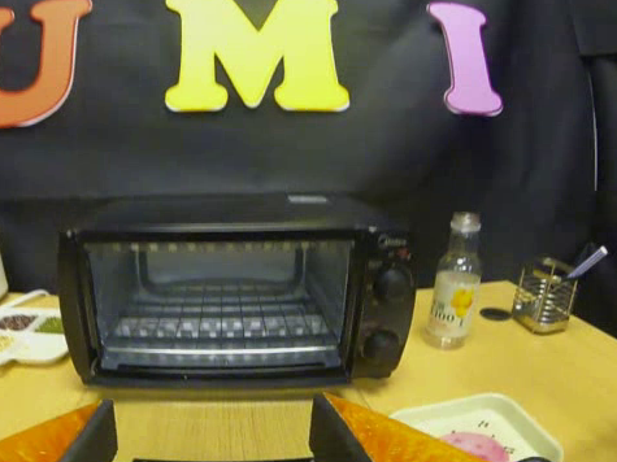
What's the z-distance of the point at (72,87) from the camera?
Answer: 58.9 cm
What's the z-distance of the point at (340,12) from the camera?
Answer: 69.4 cm
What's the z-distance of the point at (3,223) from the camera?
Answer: 59.2 cm
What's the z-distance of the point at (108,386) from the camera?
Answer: 34.7 cm
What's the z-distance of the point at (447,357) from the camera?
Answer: 46.8 cm
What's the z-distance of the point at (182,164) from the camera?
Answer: 66.0 cm
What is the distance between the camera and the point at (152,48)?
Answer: 61.9 cm
